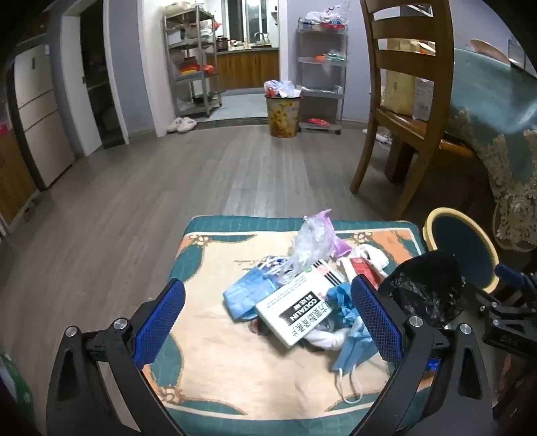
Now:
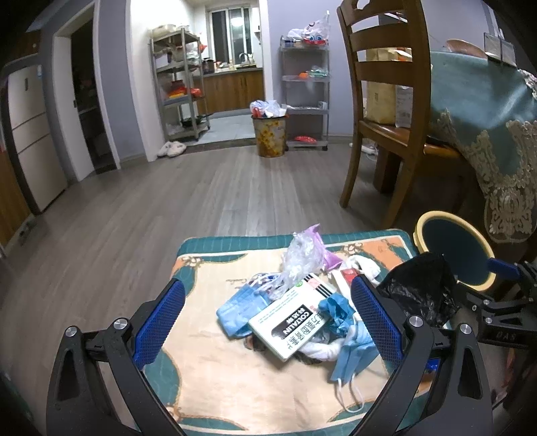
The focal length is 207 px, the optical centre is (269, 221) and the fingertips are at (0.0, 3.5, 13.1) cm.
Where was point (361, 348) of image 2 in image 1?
[366, 341]
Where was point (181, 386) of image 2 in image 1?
[183, 367]
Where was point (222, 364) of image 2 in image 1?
[226, 346]
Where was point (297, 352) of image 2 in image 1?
[301, 340]
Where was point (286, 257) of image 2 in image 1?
[296, 241]
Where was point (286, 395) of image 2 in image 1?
[288, 381]
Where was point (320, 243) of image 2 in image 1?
[330, 229]
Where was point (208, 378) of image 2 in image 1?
[211, 359]
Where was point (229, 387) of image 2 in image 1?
[231, 370]
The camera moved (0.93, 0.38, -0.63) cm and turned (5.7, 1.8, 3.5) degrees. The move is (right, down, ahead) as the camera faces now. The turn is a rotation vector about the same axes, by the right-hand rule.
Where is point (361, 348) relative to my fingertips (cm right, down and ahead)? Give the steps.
Match in image 1: (366, 341)
Lens distortion: too large to triangulate
Depth ≈ 17.9 cm
Right of the camera ≈ 10.1 cm
Down from the camera ≈ 14.1 cm
From the fingertips = (right, down, depth) - fingertips = (10.1, 14.1, 17.9) - (0.0, 3.5, 13.1) = (10.1, 10.6, 4.8) cm
If I closed now, would that point be between the fingertips? no
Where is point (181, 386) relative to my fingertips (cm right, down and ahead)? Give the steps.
Match in image 1: (183, 367)
Lens distortion: too large to triangulate
Depth ≈ 19.8 cm
Right of the camera ≈ -12.3 cm
Down from the camera ≈ 22.9 cm
From the fingertips = (right, down, depth) - fingertips = (-12.3, 22.9, 19.8) - (0.0, 3.5, 13.1) = (-12.3, 19.4, 6.7) cm
If I closed now, would that point be between the fingertips? no
